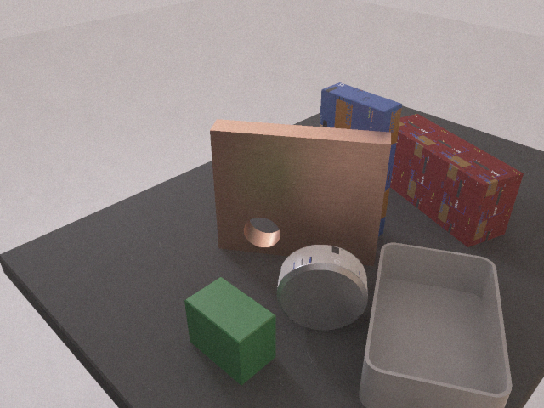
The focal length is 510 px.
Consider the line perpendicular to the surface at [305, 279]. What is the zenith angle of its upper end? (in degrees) 90°.
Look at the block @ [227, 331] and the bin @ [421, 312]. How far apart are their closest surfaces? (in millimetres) 79 mm.
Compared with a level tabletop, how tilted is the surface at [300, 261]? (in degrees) 30°.
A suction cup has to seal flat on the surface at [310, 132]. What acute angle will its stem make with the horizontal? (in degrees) 90°.
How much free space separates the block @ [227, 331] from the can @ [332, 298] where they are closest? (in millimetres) 28 mm.
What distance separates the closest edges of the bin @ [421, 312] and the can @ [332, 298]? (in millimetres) 5 mm.
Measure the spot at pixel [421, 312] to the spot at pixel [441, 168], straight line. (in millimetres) 189 mm.
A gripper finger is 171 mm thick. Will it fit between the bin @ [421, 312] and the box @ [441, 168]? No.
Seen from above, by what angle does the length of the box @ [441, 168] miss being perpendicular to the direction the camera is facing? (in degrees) 64°.
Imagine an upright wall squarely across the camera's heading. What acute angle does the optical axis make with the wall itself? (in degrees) 56°.
